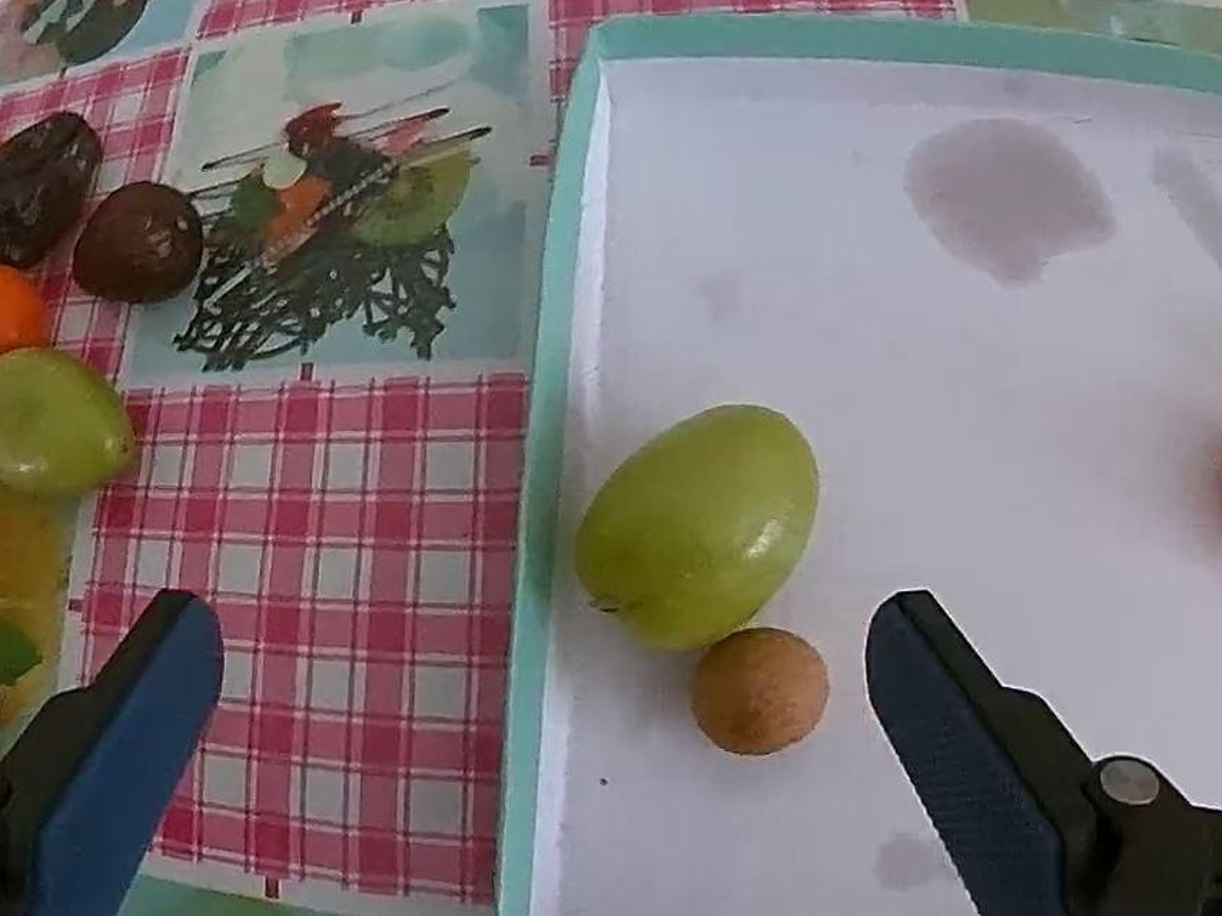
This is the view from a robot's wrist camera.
(1) Find the real distance, not the image one, between the white tray located at 1023,452 and the small brown fruit located at 760,686. In cm, please. Tell me briefly.
Solution: About 9 cm apart.
(2) Would the green fruit located at 697,530 go between two walls 6 cm apart? Write 1 for yes and 0 for no.
Solution: 1
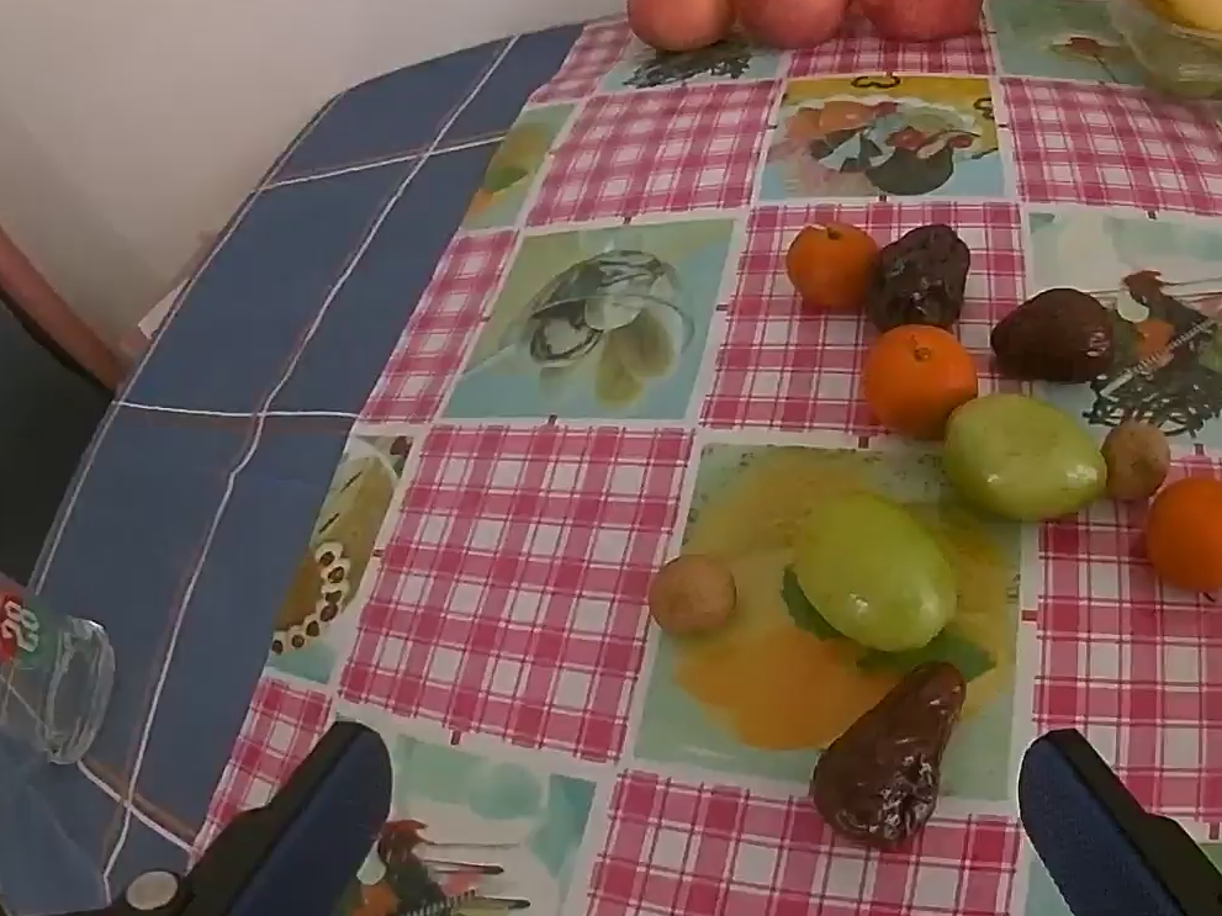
(3) Find the real distance, not the image one, between the small brown nut located at 696,593 and the green fruit located at 873,571. In cm, please. Tell me briefly.
Solution: About 6 cm apart.
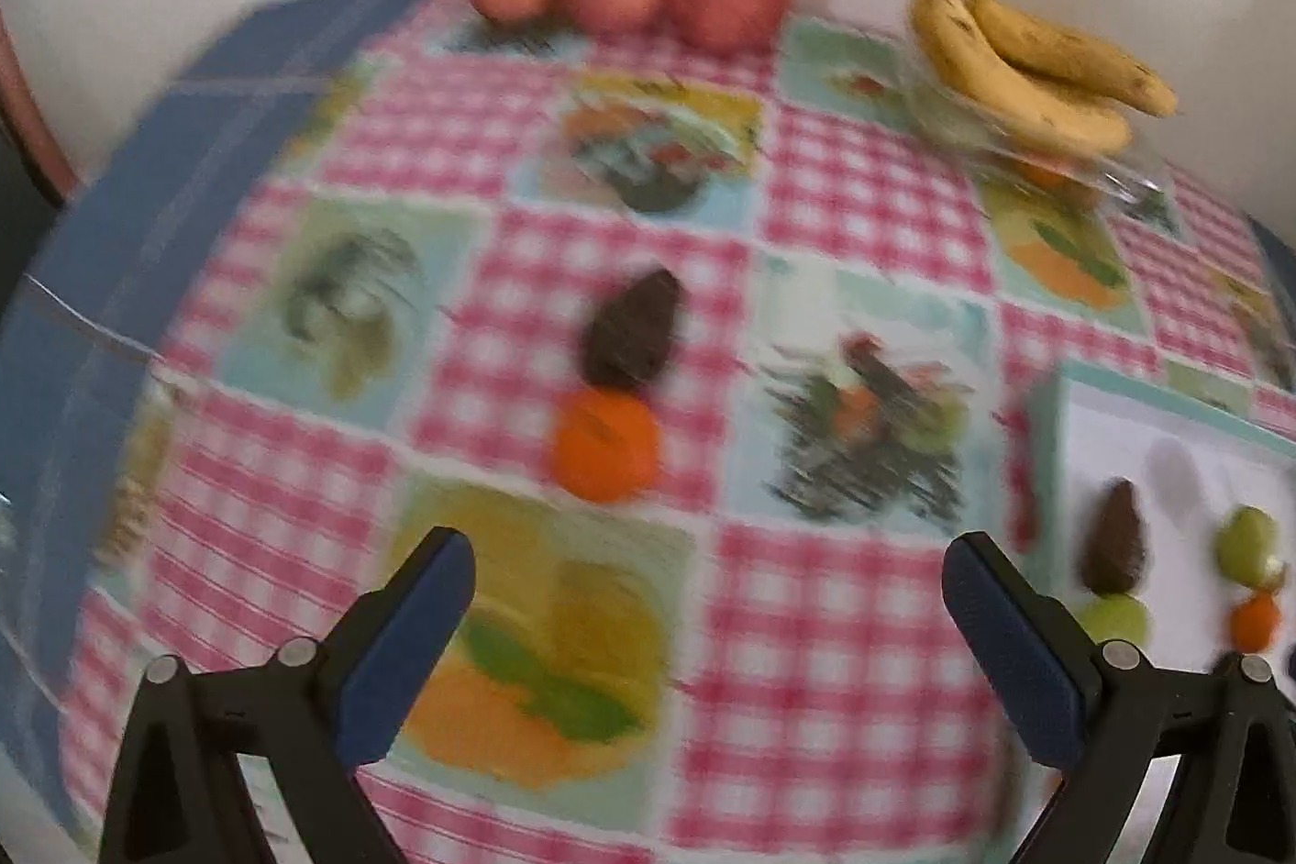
(4) Find the real distance, not the image one, between the orange located at 604,439 and the dark wrinkled fruit located at 625,348. In cm, please. Tell me briefly.
Solution: About 3 cm apart.
